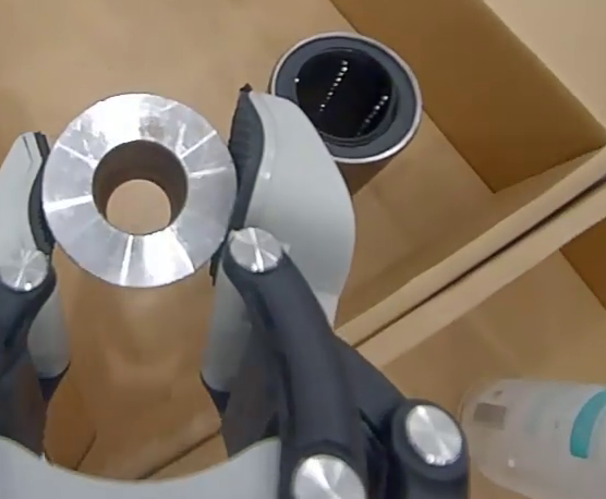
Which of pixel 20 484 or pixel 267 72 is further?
pixel 267 72

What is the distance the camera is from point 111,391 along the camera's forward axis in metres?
0.212

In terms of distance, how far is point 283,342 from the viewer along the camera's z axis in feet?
0.267

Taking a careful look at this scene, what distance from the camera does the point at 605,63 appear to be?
0.216 m

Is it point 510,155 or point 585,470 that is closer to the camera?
point 585,470

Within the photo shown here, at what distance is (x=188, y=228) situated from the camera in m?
0.103

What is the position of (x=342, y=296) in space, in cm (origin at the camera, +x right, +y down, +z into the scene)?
(1.4, 1.9, 24.0)

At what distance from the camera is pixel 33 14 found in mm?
231

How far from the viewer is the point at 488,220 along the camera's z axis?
202 millimetres

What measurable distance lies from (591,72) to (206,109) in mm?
155

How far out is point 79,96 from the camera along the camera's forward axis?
230 millimetres

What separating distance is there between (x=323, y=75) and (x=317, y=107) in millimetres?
18

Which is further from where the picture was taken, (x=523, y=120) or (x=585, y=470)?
(x=523, y=120)

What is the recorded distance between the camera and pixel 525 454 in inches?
7.80

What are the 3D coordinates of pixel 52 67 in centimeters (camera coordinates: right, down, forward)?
(-12.3, -8.8, 22.9)

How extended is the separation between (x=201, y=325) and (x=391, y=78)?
12.3cm

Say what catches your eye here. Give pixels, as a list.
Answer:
- ring (132, 257)

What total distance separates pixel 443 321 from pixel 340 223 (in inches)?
3.38
